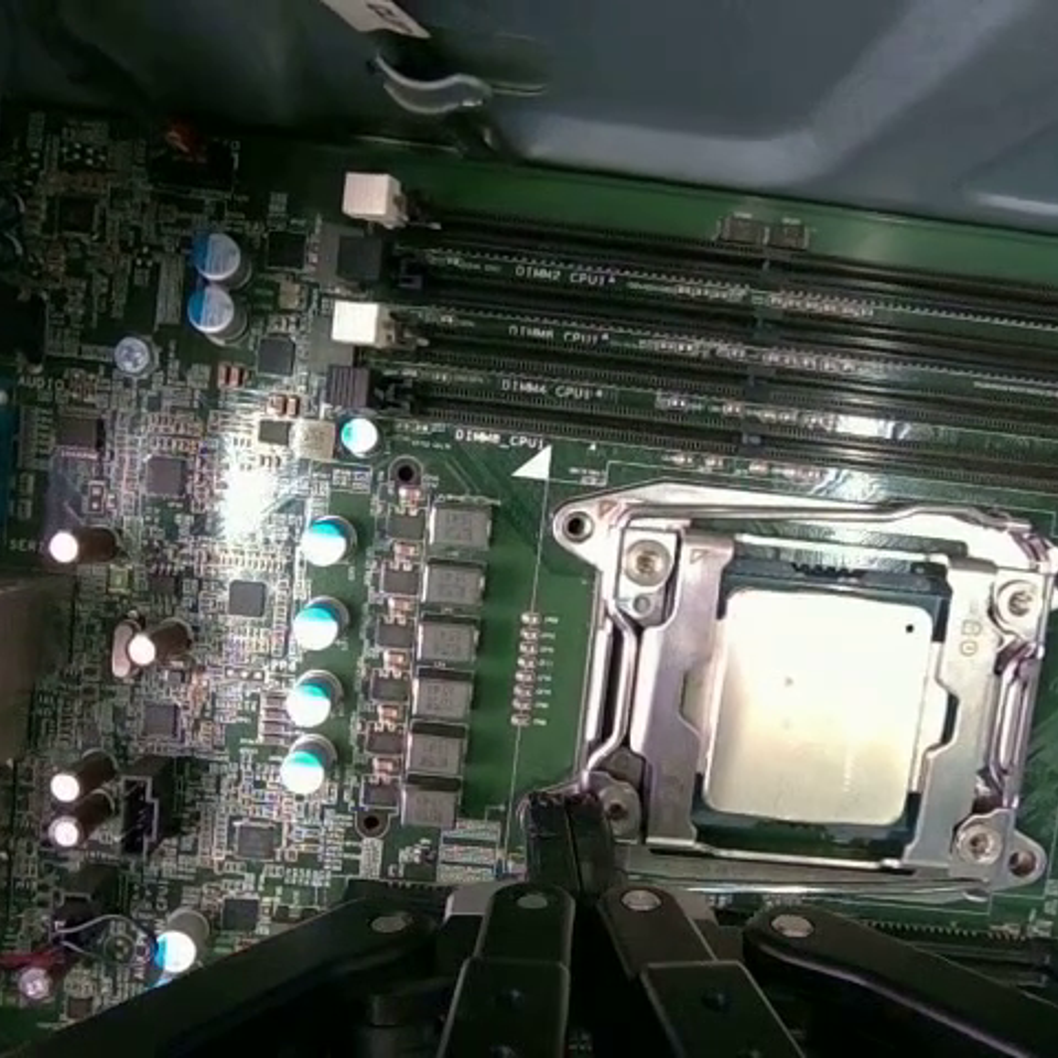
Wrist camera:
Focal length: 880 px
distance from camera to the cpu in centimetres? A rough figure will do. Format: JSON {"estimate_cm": 16}
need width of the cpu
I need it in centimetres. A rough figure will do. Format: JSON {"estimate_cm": 4}
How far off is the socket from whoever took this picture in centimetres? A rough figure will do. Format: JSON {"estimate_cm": 16}
